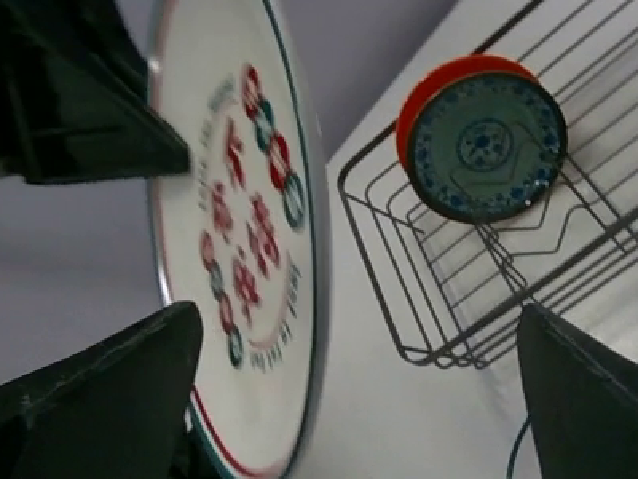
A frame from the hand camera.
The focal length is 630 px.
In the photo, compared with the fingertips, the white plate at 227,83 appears higher.
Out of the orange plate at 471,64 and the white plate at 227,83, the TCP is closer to the white plate.
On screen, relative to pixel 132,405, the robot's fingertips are higher.
